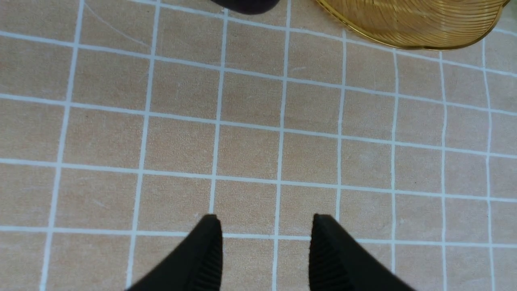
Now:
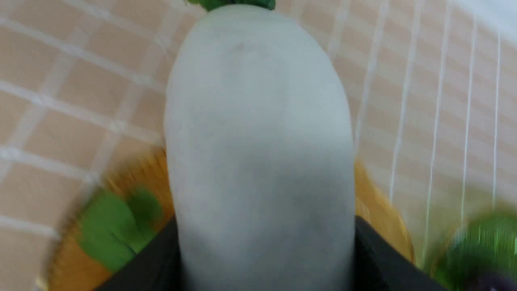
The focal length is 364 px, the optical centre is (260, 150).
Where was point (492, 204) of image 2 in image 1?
out of view
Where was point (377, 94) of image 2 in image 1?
out of view
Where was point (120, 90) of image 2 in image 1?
out of view
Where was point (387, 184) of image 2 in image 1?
out of view
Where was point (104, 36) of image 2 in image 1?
out of view
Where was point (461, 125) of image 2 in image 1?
out of view
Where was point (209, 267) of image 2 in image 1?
out of view
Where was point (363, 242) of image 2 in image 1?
on the gripper
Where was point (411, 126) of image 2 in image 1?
out of view
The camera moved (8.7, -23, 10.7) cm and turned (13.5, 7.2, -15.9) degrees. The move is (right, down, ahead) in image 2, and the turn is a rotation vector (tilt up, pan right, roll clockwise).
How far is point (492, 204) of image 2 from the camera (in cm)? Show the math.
In image 1: out of view, so can't triangulate
Depth by eye ~ 44.3 cm
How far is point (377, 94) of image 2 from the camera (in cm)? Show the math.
In image 1: out of view, so can't triangulate
Depth by eye ~ 38.9 cm
